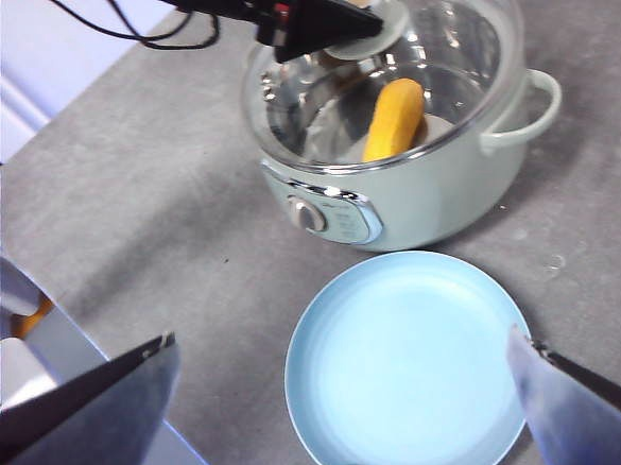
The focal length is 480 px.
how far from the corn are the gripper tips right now 32.8 cm
